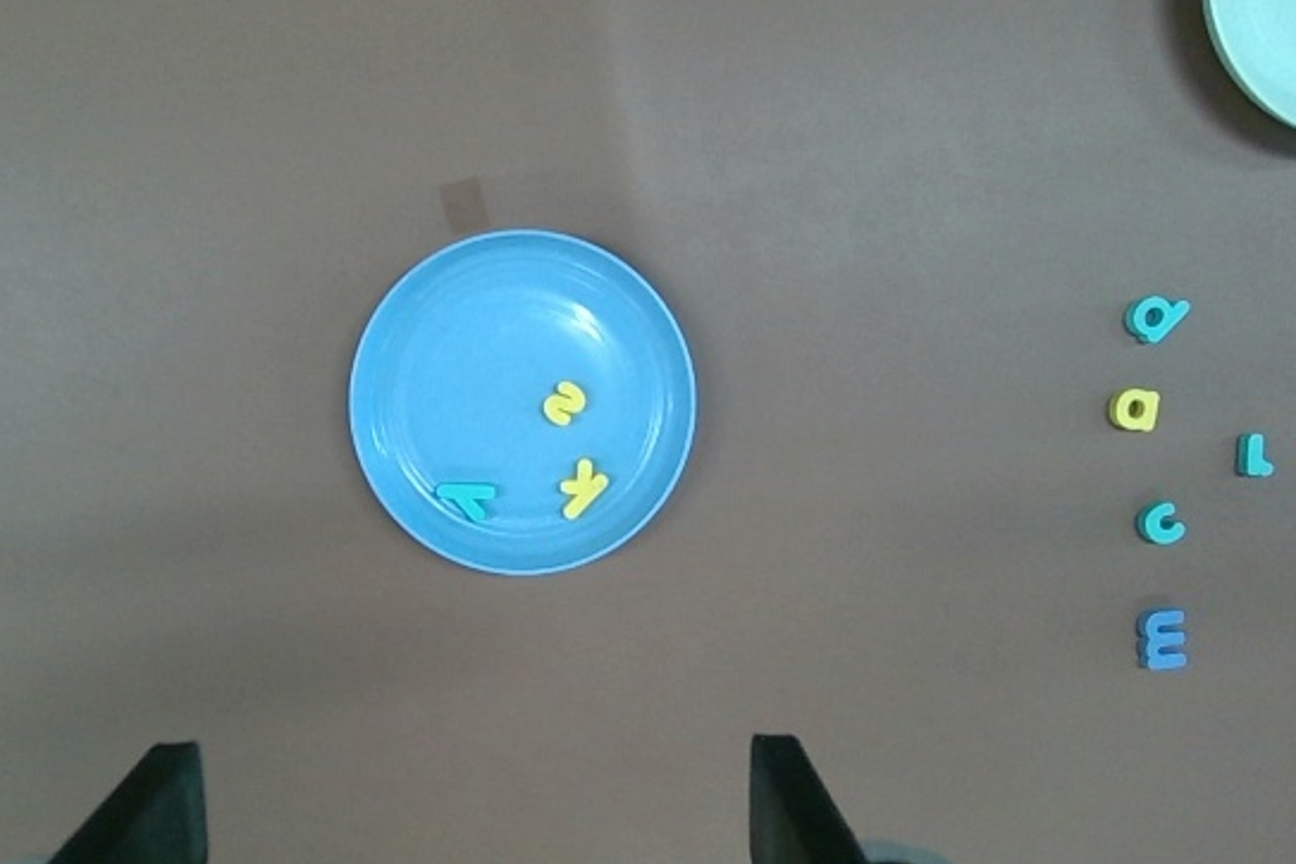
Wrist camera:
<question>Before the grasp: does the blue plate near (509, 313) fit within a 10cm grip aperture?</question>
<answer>no</answer>
